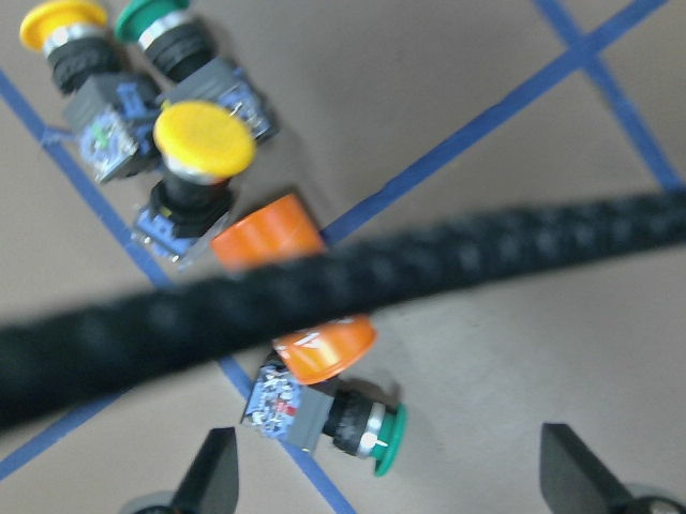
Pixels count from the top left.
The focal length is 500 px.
**distance the surface at (555,51) and the surface at (451,50)**
roughly 49 mm

**Give the depth of the surface at (555,51) relative to the camera.**
roughly 238 mm

**So how far away from us is the surface at (404,474) in this picture?**
roughly 280 mm

**Measure the straight-line distance from the surface at (214,343) to the surface at (404,474).**
roughly 137 mm

**please estimate depth for the surface at (170,391)**
roughly 279 mm

**Range to the surface at (214,343)?**
roughly 222 mm

**Can you tell how far the surface at (77,107) is from the camera?**
roughly 225 mm

**How far away from the viewer does the surface at (451,50) sit?**
roughly 241 mm

